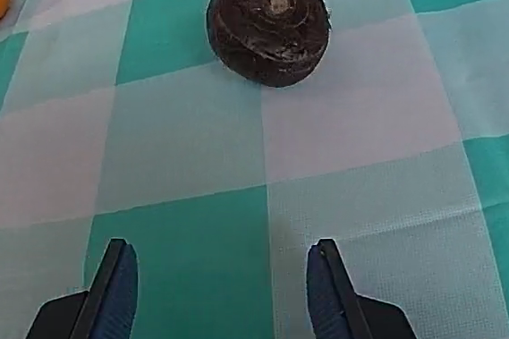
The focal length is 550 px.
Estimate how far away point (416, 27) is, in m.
0.179
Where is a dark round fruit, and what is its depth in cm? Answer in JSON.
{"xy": [268, 25], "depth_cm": 16.8}
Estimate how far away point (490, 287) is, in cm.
11.8
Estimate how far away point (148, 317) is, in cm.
14.4
